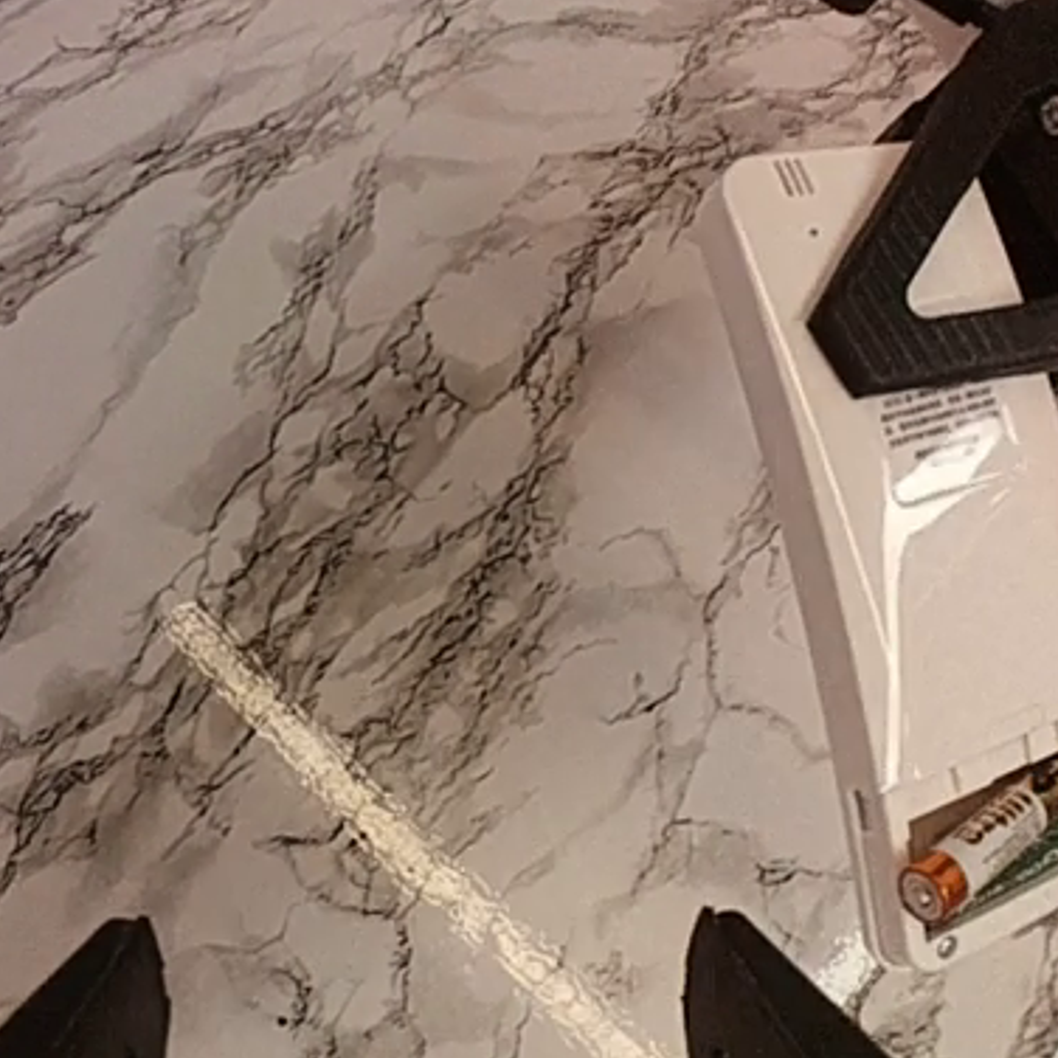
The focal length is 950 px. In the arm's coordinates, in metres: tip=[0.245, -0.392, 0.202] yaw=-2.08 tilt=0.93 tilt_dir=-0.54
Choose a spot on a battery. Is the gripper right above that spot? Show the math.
Battery: at (994, 837)
Spot straight below the gripper: (404, 963)
Error right in the picture ~ 0.092 m
Error up in the picture ~ 0.010 m
Picture right, in the arm's axes = (cos(yaw), sin(yaw)) = (cos(-2.08), sin(-2.08)) = (-0.487, -0.873)
Picture up, in the arm's axes = (-sin(yaw), cos(yaw)) = (0.873, -0.487)
Move = error right * picture right + error up * picture up = 0.092 * (-0.487, -0.873) + 0.010 * (0.873, -0.487) = (-0.036, -0.085) m
New position = tip + move = (0.245, -0.392) + (-0.036, -0.085) = (0.209, -0.477) m
Length of the move = sqrt((-0.036)**2 + (-0.085)**2) = 0.092 m
Lined up (within 0.02 m)? 0.092 >= 0.02, so no
